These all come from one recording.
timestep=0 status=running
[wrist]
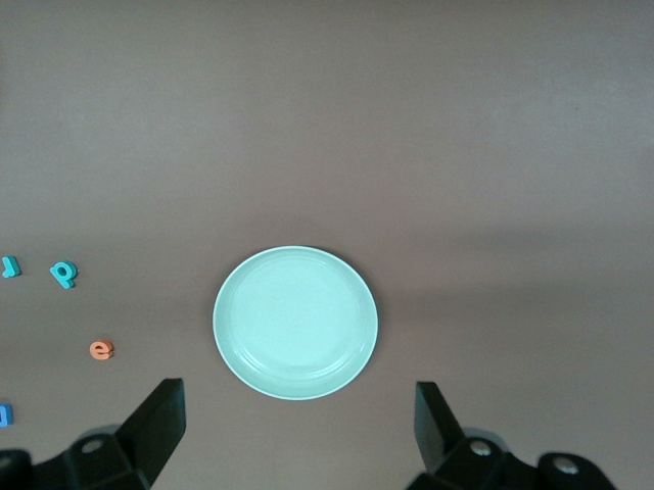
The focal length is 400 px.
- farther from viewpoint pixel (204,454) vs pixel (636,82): pixel (204,454)
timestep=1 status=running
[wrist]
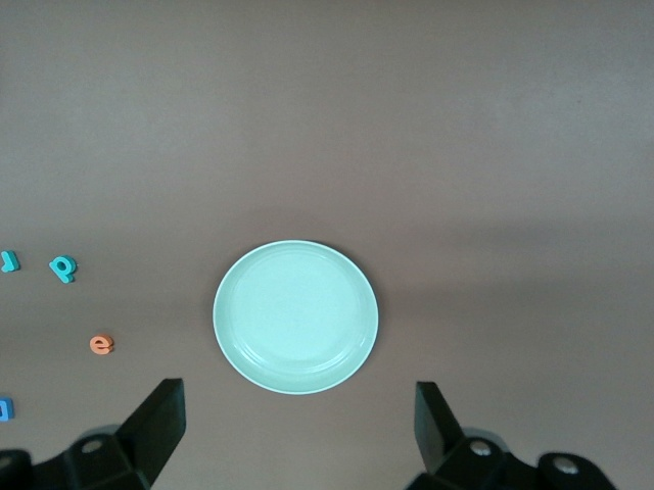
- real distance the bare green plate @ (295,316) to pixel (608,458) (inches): 18.3
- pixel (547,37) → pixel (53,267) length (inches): 24.8
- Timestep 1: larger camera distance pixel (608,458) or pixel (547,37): pixel (608,458)
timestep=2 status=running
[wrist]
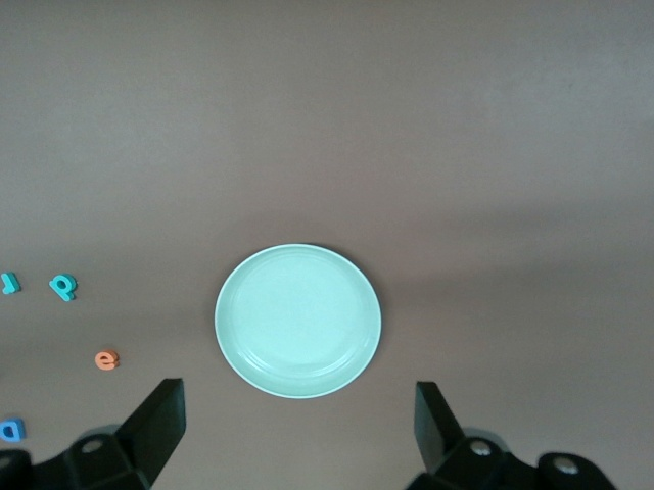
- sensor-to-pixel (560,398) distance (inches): 20.1
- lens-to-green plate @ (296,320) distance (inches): 19.3
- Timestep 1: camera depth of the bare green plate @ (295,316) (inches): 19.5
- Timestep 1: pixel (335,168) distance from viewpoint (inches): 18.0
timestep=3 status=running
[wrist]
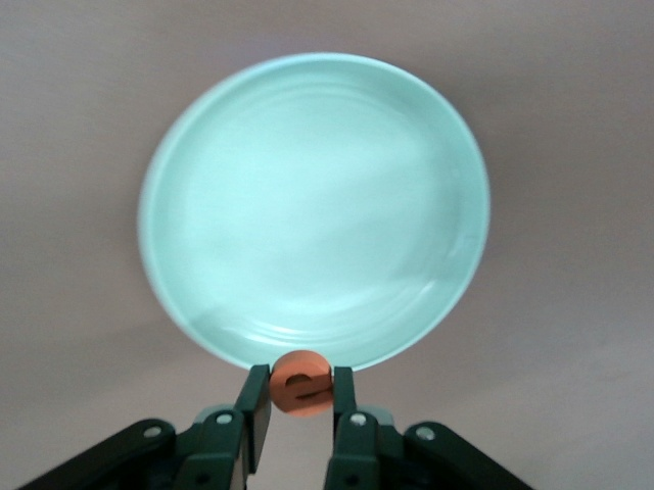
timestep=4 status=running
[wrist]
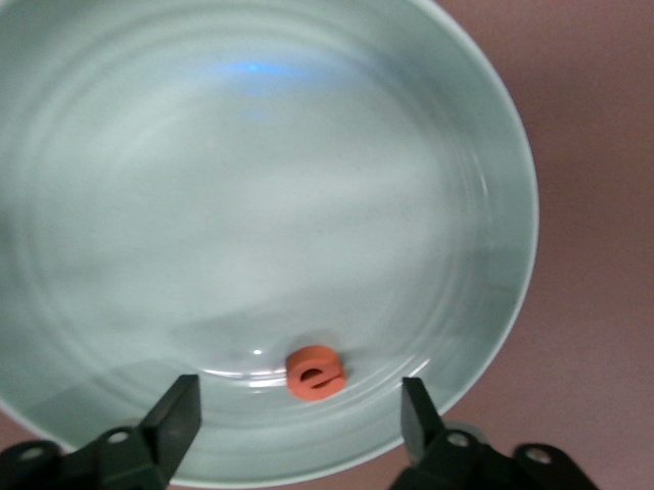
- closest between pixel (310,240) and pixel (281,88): pixel (281,88)
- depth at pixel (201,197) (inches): 5.4
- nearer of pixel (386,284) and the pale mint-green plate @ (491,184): pale mint-green plate @ (491,184)
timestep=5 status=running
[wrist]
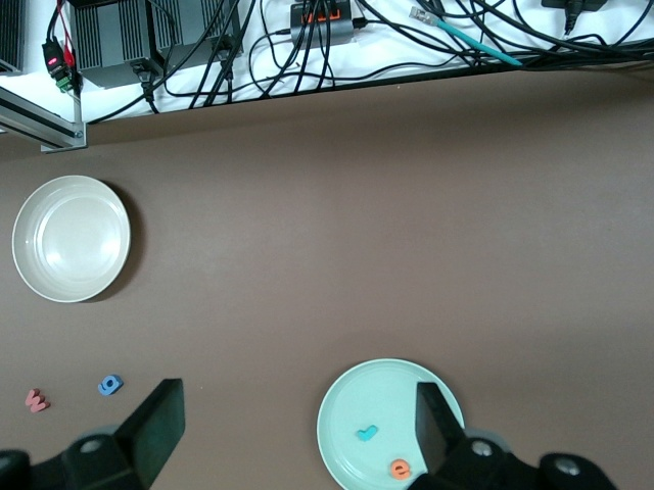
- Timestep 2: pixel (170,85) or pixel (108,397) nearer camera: pixel (170,85)
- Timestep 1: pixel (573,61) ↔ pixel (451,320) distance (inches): 12.7
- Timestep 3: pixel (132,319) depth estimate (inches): 10.1
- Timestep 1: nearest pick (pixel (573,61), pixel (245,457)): pixel (573,61)
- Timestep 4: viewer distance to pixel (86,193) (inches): 5.1
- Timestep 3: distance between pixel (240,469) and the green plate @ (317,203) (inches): 6.3
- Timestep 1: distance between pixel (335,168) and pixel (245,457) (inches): 16.3
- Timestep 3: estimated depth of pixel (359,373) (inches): 12.0
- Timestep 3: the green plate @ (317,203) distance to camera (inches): 9.4
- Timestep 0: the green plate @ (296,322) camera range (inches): 19.5
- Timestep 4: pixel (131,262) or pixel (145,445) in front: pixel (145,445)
